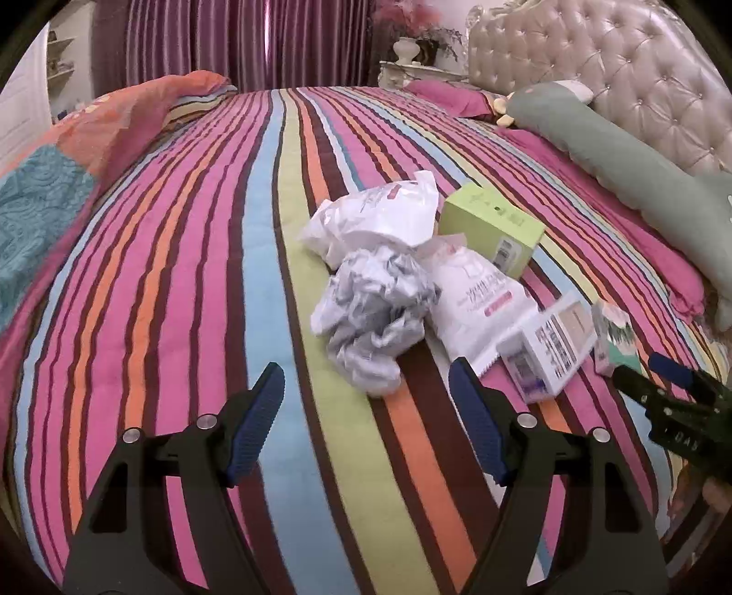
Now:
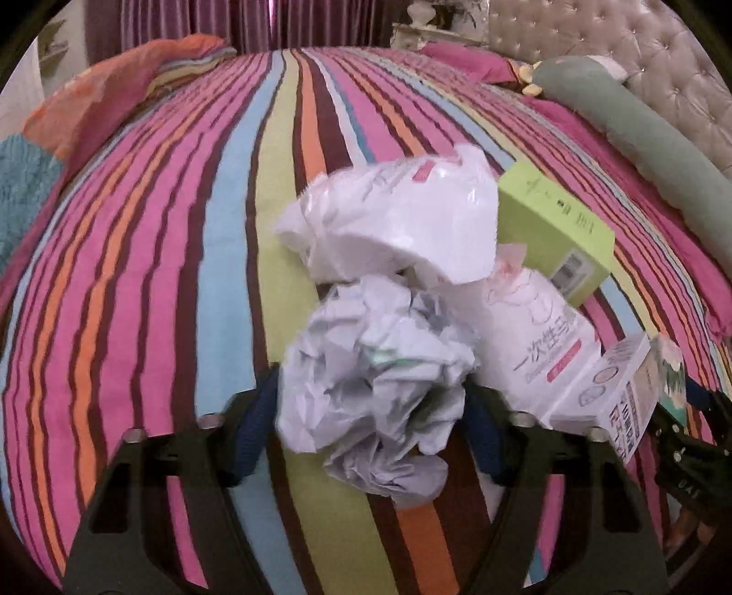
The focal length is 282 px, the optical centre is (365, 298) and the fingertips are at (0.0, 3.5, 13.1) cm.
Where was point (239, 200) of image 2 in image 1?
[267, 217]
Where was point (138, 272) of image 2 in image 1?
[190, 263]
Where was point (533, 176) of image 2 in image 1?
[479, 192]
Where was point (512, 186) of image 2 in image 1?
[458, 198]
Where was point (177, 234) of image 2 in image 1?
[219, 239]
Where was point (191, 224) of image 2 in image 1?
[230, 233]
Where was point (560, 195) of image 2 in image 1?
[501, 203]
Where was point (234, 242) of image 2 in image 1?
[266, 245]
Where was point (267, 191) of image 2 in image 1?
[288, 211]
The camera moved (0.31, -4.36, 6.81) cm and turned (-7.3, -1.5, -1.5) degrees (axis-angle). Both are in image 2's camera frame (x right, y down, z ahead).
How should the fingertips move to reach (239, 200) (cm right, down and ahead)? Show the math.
Same point in image 1: (267, 217)
Lens distortion: too large to triangulate
Depth ≈ 18.0 cm
Right of the camera ≈ -9.1 cm
Down from the camera ≈ -7.0 cm
From the fingertips = (right, down, depth) − fingertips = (-9.1, -7.0, 18.0) − (0.0, 3.5, 13.1) = (-9.1, -10.5, 4.9) cm
If I closed now, would that point be between the fingertips? no
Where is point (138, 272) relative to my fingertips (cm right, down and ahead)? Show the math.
Same point in image 1: (190, 263)
Lens distortion: too large to triangulate
Depth ≈ 14.0 cm
Right of the camera ≈ -14.9 cm
Down from the camera ≈ -1.7 cm
From the fingertips = (right, down, depth) − fingertips = (-14.9, -1.7, 14.0) − (0.0, 3.5, 13.1) = (-14.9, -5.2, 0.9) cm
If I closed now, would that point be between the fingertips? no
